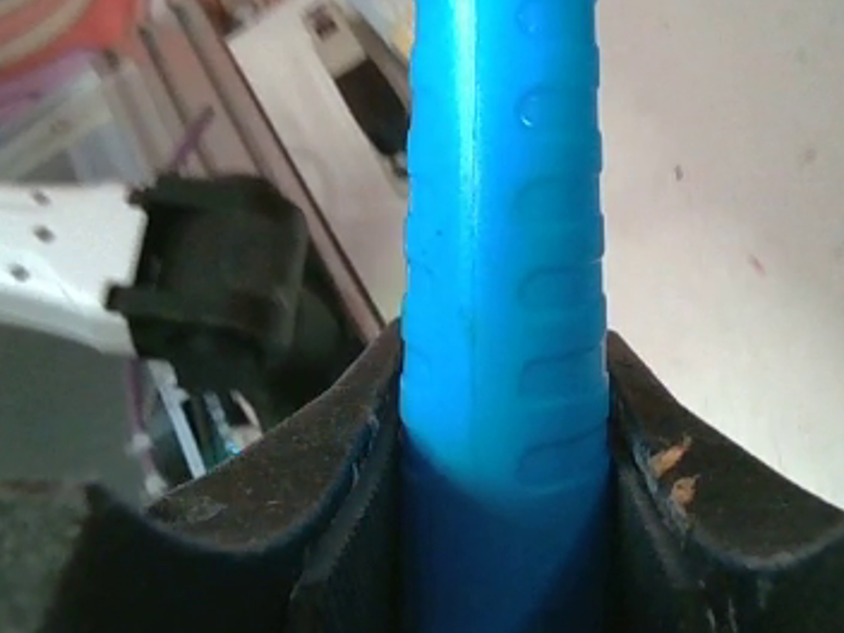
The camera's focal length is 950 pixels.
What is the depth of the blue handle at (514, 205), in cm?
9.7
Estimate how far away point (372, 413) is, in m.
0.103
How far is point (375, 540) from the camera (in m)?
0.084
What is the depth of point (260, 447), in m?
0.093
